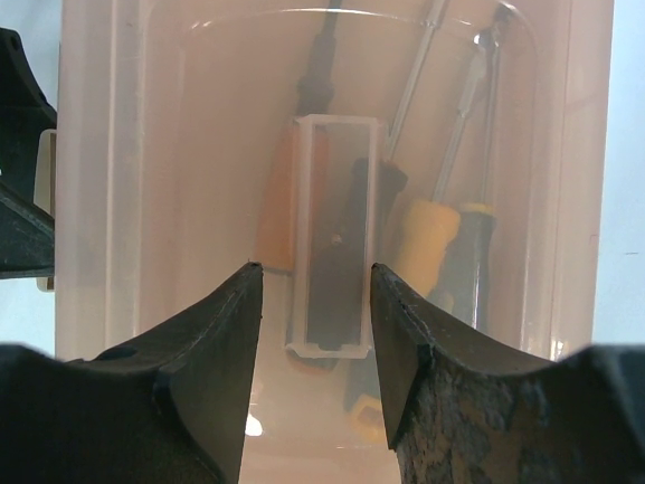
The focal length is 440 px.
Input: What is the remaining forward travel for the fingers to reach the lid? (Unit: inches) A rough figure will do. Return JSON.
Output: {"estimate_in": 3}
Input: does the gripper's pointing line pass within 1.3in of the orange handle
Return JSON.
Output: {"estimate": true}
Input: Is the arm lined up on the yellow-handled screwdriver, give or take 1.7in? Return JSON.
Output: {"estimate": false}
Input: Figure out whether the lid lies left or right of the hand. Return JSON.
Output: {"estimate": "left"}
